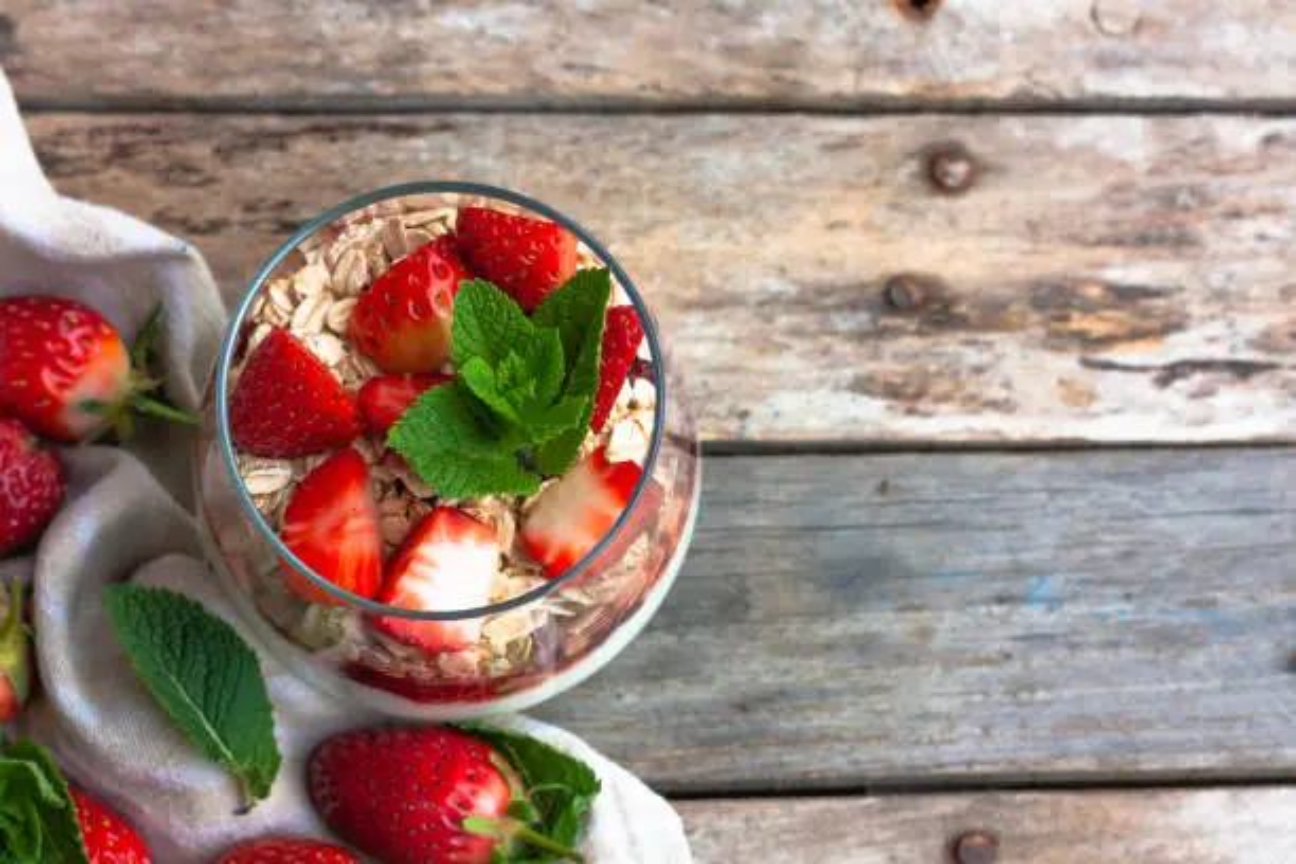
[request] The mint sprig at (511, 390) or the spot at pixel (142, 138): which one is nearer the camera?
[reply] The mint sprig at (511, 390)
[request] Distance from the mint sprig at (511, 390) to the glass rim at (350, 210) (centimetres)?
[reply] Roughly 5.2 cm
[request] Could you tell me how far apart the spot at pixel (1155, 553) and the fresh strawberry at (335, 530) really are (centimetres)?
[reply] Roughly 20.3 cm
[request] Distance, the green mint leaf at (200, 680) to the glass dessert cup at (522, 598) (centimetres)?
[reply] Roughly 9.2 cm
